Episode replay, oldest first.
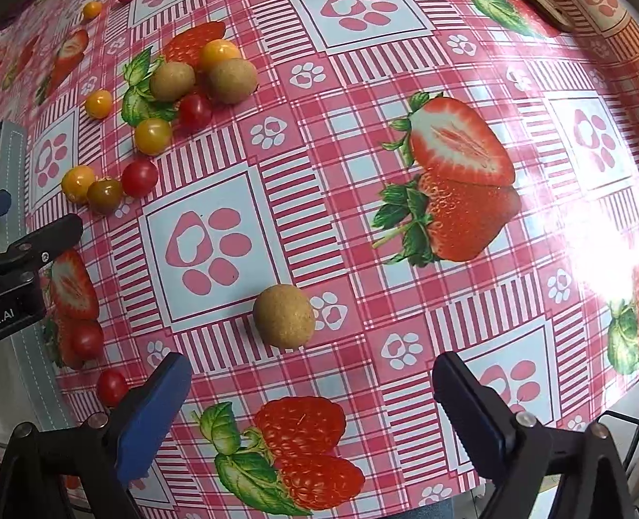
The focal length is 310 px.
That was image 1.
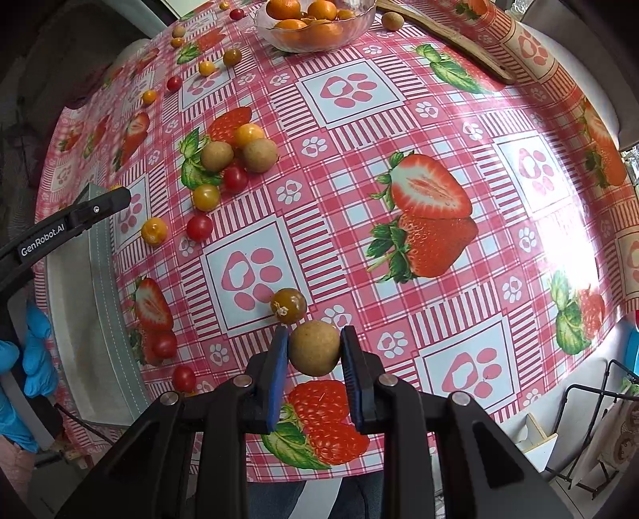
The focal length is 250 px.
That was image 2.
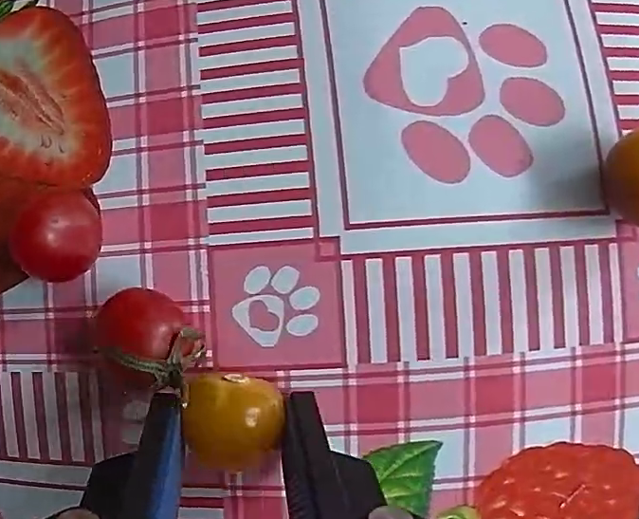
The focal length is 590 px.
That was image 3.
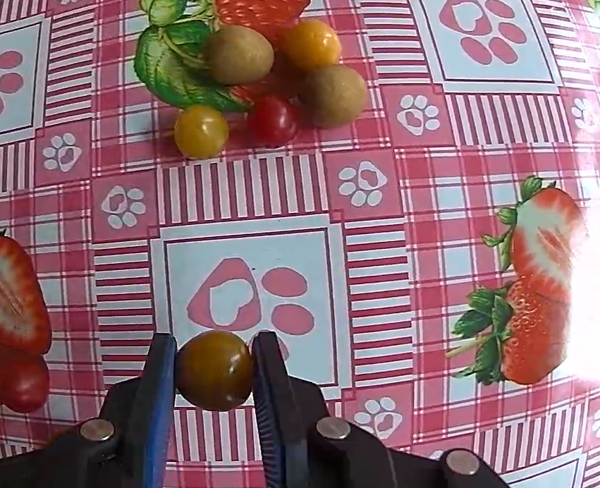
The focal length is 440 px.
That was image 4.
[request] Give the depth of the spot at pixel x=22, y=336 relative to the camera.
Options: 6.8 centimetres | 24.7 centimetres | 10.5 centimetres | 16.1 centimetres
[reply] 16.1 centimetres
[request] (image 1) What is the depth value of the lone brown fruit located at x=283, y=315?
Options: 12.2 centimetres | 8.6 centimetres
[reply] 12.2 centimetres
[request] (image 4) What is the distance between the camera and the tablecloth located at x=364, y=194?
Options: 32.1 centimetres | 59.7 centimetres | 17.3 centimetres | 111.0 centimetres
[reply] 17.3 centimetres
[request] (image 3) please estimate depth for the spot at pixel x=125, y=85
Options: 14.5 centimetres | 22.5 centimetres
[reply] 14.5 centimetres
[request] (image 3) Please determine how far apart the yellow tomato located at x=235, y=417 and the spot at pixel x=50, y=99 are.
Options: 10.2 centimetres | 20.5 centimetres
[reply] 10.2 centimetres
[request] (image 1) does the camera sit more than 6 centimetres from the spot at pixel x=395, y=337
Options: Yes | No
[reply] Yes
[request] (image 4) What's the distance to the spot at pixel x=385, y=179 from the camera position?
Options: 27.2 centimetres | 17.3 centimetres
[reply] 17.3 centimetres
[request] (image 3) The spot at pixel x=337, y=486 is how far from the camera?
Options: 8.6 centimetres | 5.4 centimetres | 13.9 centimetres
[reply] 8.6 centimetres
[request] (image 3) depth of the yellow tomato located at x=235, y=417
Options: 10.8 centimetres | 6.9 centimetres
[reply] 10.8 centimetres
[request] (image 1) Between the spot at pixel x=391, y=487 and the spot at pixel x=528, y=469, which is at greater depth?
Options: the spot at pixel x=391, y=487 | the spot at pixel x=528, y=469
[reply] the spot at pixel x=391, y=487
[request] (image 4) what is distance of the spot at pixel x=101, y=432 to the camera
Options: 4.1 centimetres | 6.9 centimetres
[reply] 6.9 centimetres
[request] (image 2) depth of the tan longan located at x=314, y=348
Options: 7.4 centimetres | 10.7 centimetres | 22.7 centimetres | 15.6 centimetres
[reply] 10.7 centimetres
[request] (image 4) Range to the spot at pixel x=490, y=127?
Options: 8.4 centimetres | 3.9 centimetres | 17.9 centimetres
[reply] 17.9 centimetres
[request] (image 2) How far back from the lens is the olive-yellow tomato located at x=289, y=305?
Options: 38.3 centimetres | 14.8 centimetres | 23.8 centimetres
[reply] 14.8 centimetres
